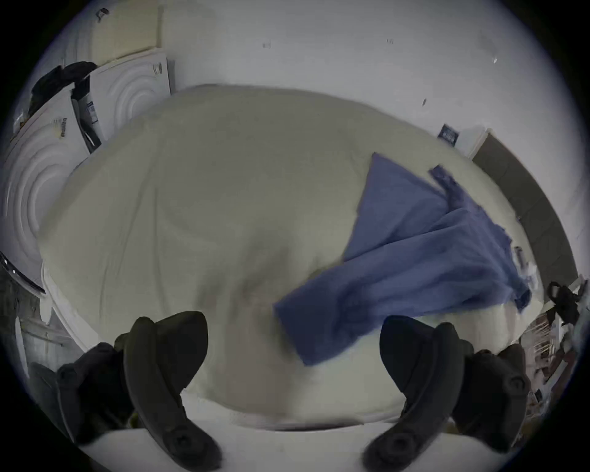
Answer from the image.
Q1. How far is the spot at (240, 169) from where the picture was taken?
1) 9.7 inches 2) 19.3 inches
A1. 1) 9.7 inches

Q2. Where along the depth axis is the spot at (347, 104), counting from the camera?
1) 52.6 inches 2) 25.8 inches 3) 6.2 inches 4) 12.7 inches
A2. 2) 25.8 inches

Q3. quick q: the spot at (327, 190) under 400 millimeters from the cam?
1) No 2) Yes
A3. 2) Yes

